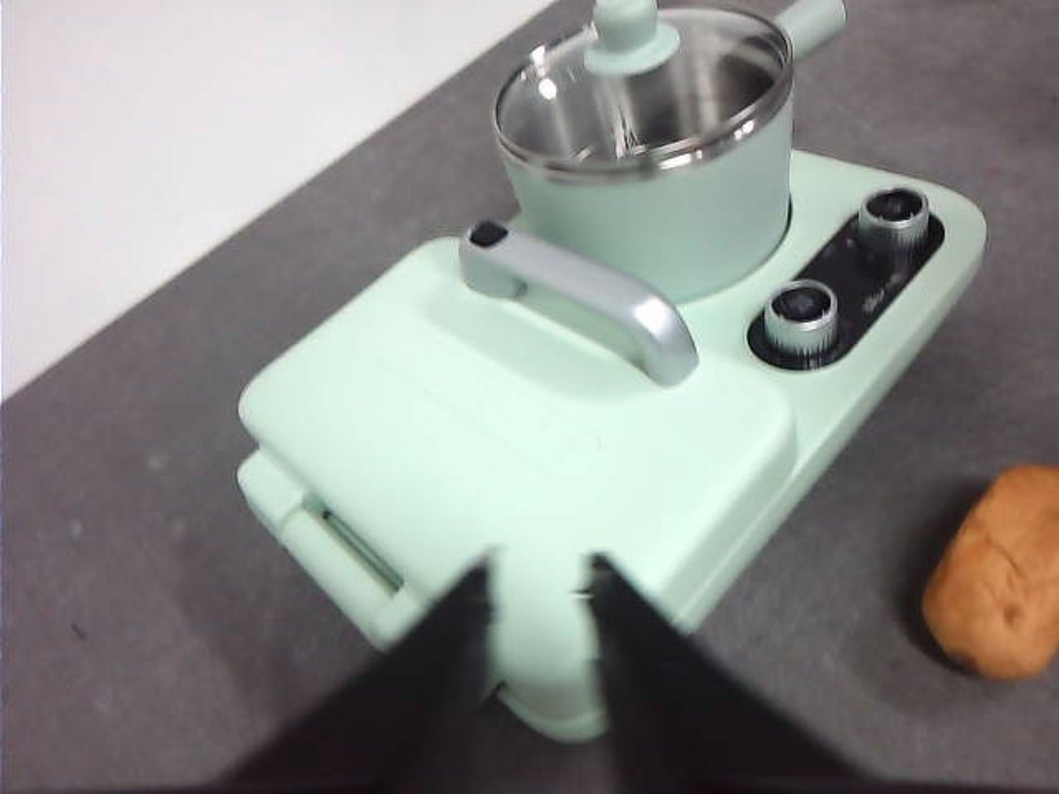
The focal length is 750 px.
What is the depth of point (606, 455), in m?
0.315
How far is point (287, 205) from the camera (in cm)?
70.8
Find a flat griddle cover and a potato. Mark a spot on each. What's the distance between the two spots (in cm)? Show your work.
Flat griddle cover: pixel (498, 449), depth ≈ 33.3 cm
Potato: pixel (996, 571), depth ≈ 28.3 cm
Gap in the image plane ≈ 19.4 cm
Depth gap = 33.3 - 28.3 = 5.0 cm
Total distance = √(gap in the image plane² + depth gap²) = √(19.4² + 5.0²) = 20.0 cm
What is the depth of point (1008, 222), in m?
0.464
